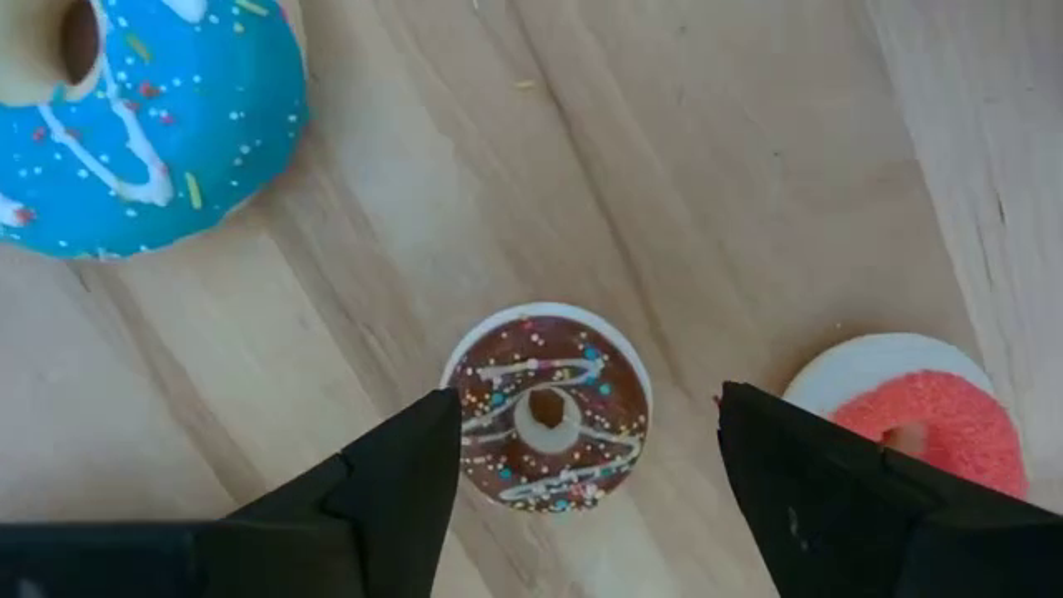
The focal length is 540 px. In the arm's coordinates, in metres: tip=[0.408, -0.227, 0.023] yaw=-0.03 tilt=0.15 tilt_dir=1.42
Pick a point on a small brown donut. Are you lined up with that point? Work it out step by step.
Small brown donut: at (548, 407)
Spot straight below the gripper: (582, 389)
Offset right in the image ~ -0.007 m
Offset up in the image ~ -0.006 m
Image right, in the arm's axes = (cos(yaw), sin(yaw)) = (cos(-0.03), sin(-0.03)) = (1.000, -0.030)
Image up, in the arm's axes = (-sin(yaw), cos(yaw)) = (0.030, 1.000)
Move = offset right * image right + offset up * image up = -0.007 * (1.000, -0.030) + (-0.006) * (0.030, 1.000) = (-0.007, -0.006) m
New position = tip + move = (0.408, -0.227) + (-0.007, -0.006) = (0.401, -0.233) m
Distance to move = sqrt((-0.007)**2 + (-0.006)**2) = 0.009 m
Lined up (within 0.02 m)? 0.009 < 0.02, so yes
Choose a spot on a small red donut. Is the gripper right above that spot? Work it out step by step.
Small red donut: at (922, 417)
Spot straight below the gripper: (582, 389)
Offset right in the image ~ 0.072 m
Offset up in the image ~ -0.006 m
Image right, in the arm's axes = (cos(yaw), sin(yaw)) = (cos(-0.03), sin(-0.03)) = (1.000, -0.030)
Image up, in the arm's axes = (-sin(yaw), cos(yaw)) = (0.030, 1.000)
Move = offset right * image right + offset up * image up = 0.072 * (1.000, -0.030) + (-0.006) * (0.030, 1.000) = (0.072, -0.008) m
New position = tip + move = (0.408, -0.227) + (0.072, -0.008) = (0.480, -0.235) m
Distance to move = sqrt(0.072**2 + (-0.008)**2) = 0.072 m
Lined up (within 0.02 m)? 0.072 >= 0.02, so no
